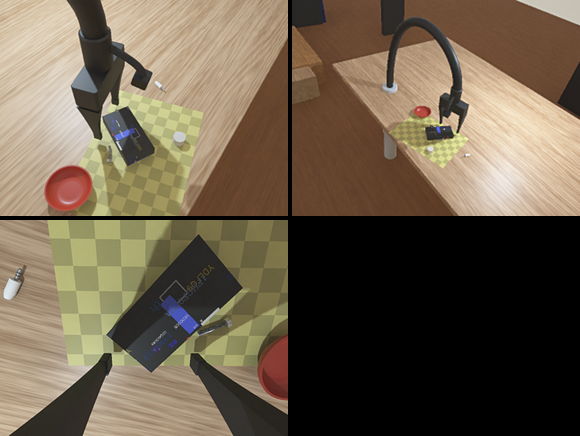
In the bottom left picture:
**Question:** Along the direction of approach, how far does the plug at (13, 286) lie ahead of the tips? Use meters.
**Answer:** Depth-wise, along the approach, the plug at (13, 286) lies in front of the fingers by 0.008m.

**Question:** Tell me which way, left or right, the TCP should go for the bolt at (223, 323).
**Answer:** Measured against the claw, the bolt at (223, 323) lies right.

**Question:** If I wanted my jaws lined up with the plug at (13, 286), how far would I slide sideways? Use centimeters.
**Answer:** To be in line with the plug at (13, 286), the fingertips should slide 15.1cm to the left.

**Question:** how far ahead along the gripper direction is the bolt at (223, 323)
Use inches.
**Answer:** The forward distance from the fingertips along the gripper's pointing direction to the bolt at (223, 323) is 0.4in.

